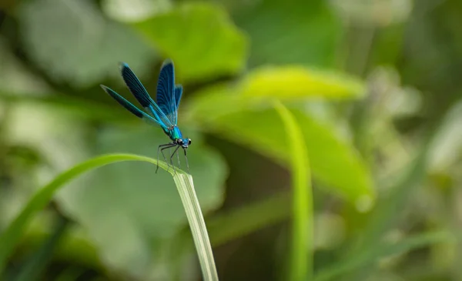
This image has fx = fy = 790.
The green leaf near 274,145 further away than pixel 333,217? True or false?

false

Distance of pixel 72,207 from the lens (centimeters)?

around 35.2 cm

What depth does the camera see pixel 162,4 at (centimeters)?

around 41.2 cm

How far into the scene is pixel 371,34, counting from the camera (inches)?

around 22.2 in

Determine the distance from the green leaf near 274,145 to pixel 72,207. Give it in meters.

around 0.106 m

